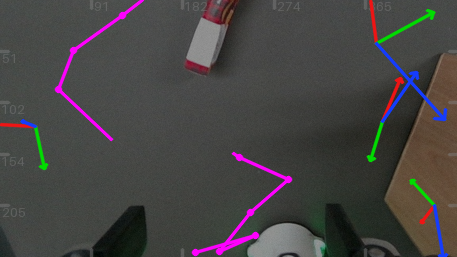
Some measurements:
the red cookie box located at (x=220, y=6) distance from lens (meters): 0.494
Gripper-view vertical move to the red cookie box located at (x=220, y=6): up
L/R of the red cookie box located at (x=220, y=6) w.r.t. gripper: left
